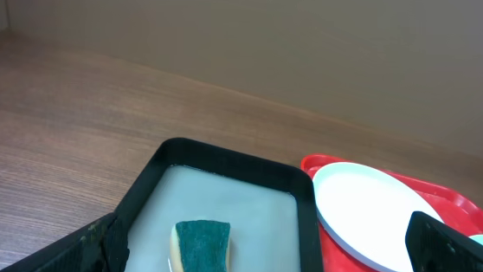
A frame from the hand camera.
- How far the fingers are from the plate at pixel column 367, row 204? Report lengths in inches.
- approx. 13.3 inches
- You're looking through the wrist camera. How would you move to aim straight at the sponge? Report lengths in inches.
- 2.3 inches to the left, then 4.7 inches down
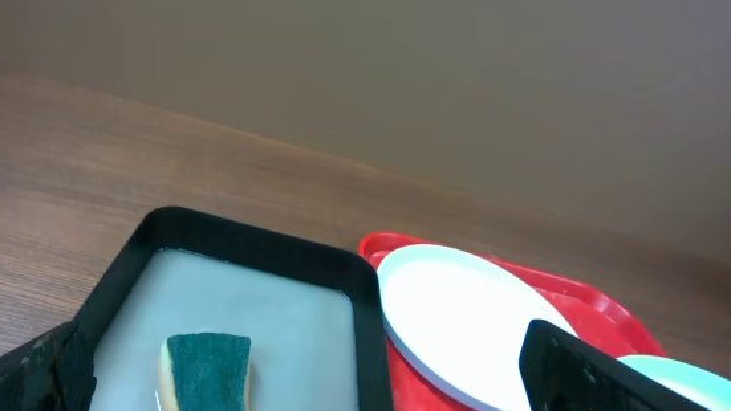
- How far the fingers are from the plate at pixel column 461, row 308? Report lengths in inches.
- approx. 13.3 inches
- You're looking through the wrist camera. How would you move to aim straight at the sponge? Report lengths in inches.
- 2.3 inches to the left, then 4.7 inches down
